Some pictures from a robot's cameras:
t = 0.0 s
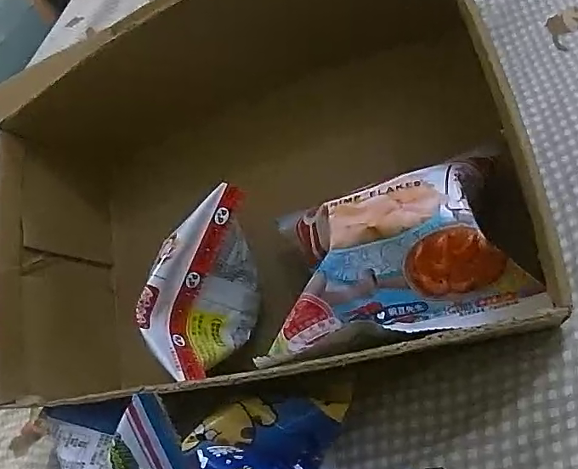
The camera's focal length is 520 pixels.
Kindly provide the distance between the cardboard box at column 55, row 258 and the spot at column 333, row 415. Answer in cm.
About 21.2 cm, straight-line.
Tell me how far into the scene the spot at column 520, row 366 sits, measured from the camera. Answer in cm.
The camera is 19.5 cm from the spot at column 520, row 366.
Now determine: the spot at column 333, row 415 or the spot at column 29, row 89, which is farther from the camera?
The spot at column 29, row 89.
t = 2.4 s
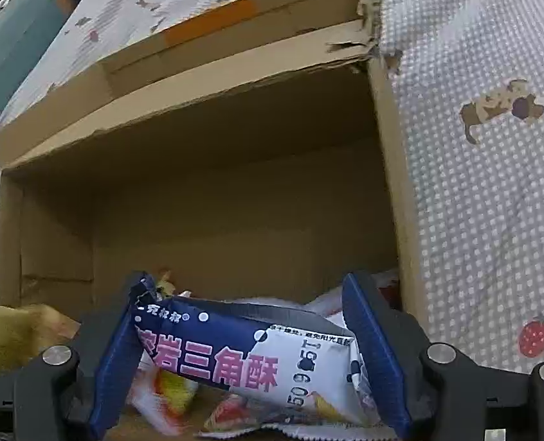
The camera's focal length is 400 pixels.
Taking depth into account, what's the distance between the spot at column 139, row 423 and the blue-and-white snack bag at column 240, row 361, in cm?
approx 16.0 cm
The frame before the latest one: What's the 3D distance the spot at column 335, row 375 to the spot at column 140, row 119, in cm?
It's about 21.4 cm.
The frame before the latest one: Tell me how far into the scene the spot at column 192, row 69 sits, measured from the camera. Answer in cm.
The camera is 28.9 cm from the spot at column 192, row 69.
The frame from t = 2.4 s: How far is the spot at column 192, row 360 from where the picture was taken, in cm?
Its depth is about 10.0 cm.
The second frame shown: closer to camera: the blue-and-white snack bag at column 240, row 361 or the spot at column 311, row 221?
The blue-and-white snack bag at column 240, row 361 is nearer the lens.
